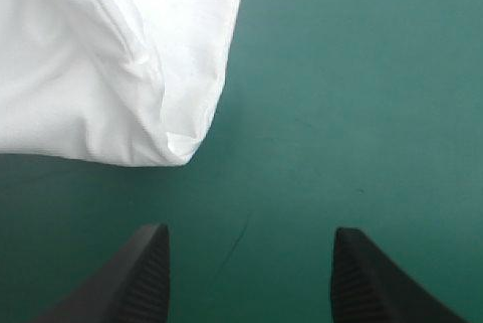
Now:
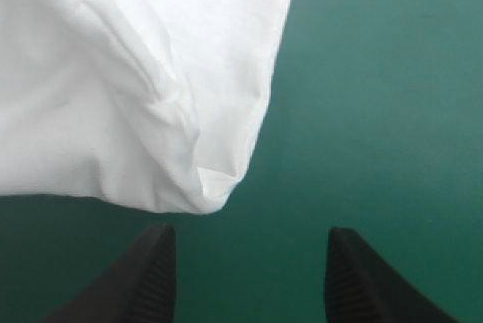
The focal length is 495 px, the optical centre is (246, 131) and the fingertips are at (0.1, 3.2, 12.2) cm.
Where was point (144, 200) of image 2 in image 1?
[121, 154]
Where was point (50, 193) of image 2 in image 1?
[43, 152]
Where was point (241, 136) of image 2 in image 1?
[201, 107]
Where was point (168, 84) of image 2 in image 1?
[140, 49]
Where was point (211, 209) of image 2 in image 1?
[177, 162]
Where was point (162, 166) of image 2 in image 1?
[135, 116]
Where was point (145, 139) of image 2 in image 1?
[122, 94]
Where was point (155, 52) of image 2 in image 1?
[131, 27]
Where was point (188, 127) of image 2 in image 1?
[155, 81]
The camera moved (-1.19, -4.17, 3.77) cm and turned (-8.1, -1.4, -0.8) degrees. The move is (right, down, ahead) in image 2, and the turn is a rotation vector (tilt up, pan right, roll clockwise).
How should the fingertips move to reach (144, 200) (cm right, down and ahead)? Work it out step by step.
Match in image 1: (121, 154)
Lens distortion: small
Corrected for the turn = (121, 154) rotated by (8.1, 1.4, 0.8) degrees = (134, 82)
Parallax in y = 82 - 200 = -118 px
Pixels from centre = 82 - 131 = -49 px
Depth = (focal length × move down - pixels from centre × move ahead) / parallax = (495 × (-4.17) - (-49) × 3.77) / (-118) = (-2064.15 - (-184.73)) / (-118) = -1879.42 / (-118) = 15.9 cm
Right of the camera = (x - centre x) × depth / focal length = (144 - 246) × 15.9 / 495 = -3.3 cm
Down from the camera = (y - centre y) × depth / focal length = (200 - 131) × 15.9 / 495 = 2.2 cm
From the fingertips = (right, down, depth) - fingertips = (-3.3, 2.2, 15.9) - (0.1, 3.2, 12.2) = (-3.4, -1.0, 3.7) cm
Would the fingertips close on that exact spot? no
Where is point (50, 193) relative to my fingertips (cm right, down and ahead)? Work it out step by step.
Match in image 1: (43, 152)
Lens distortion: small
Corrected for the turn = (43, 152) rotated by (8.1, 1.4, 0.8) degrees = (56, 79)
Parallax in y = 79 - 193 = -114 px
Pixels from centre = 79 - 131 = -52 px
Depth = (focal length × move down - pixels from centre × move ahead) / parallax = (495 × (-4.17) - (-52) × 3.77) / (-114) = (-2064.15 - (-196.04)) / (-114) = -1868.11 / (-114) = 16.4 cm
Right of the camera = (x - centre x) × depth / focal length = (50 - 246) × 16.4 / 495 = -6.5 cm
Down from the camera = (y - centre y) × depth / focal length = (193 - 131) × 16.4 / 495 = 2.1 cm
From the fingertips = (right, down, depth) - fingertips = (-6.5, 2.1, 16.4) - (0.1, 3.2, 12.2) = (-6.6, -1.1, 4.2) cm
Would the fingertips close on that exact spot? no
